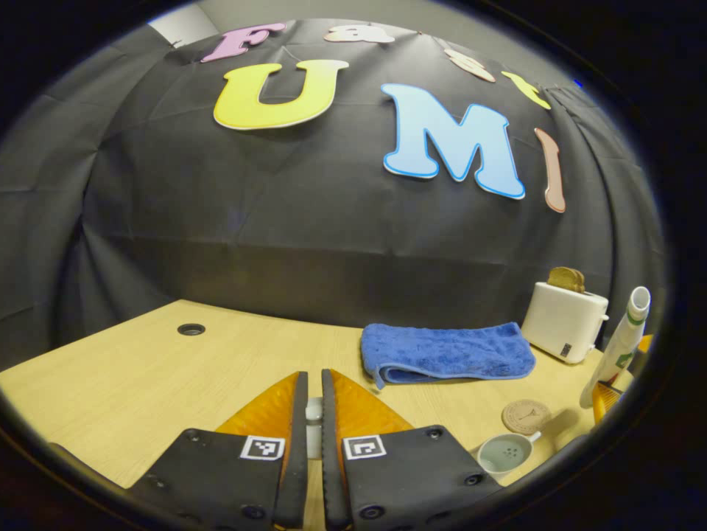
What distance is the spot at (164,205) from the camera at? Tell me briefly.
The camera is separated from the spot at (164,205) by 18.6 in.
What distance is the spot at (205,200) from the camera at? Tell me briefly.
The camera is separated from the spot at (205,200) by 19.0 in.
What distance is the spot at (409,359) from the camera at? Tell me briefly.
The camera is separated from the spot at (409,359) by 13.2 in.
